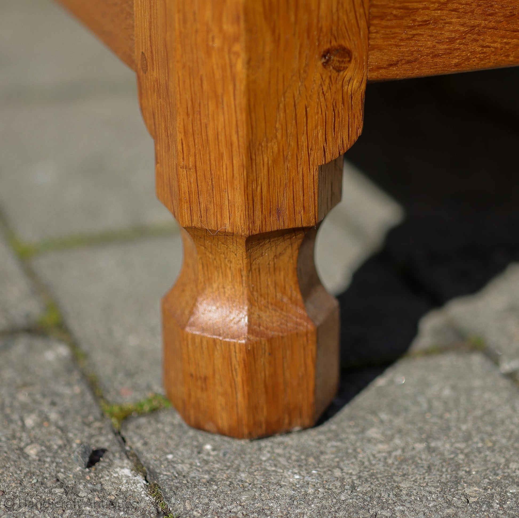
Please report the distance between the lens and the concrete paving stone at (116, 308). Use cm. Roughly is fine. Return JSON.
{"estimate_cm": 46}
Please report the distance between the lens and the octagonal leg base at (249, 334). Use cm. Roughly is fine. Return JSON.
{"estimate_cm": 36}
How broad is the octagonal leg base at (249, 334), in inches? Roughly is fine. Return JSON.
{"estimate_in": 3}
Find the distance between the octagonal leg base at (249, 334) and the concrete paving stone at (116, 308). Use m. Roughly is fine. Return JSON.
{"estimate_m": 0.12}
